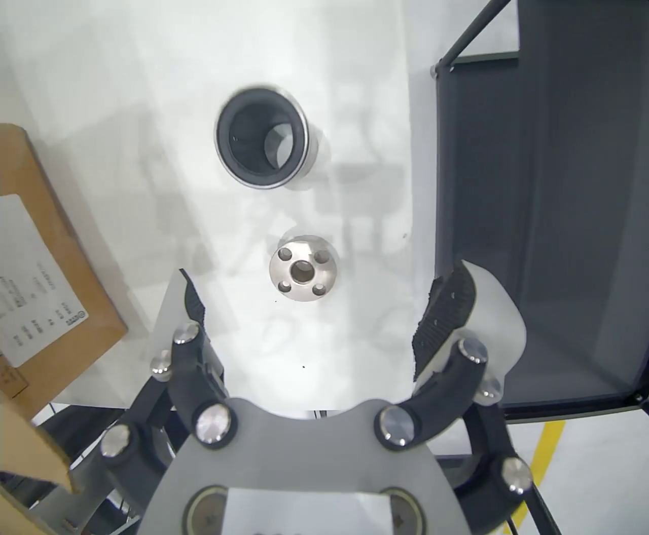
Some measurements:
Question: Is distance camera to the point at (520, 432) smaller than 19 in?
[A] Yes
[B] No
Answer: [B] No

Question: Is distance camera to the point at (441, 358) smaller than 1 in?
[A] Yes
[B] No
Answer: [B] No

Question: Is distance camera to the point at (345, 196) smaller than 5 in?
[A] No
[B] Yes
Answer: [A] No

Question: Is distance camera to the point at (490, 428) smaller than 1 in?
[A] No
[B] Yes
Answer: [A] No

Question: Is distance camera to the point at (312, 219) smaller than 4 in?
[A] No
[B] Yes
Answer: [A] No

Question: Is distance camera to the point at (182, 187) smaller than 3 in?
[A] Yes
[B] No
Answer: [B] No

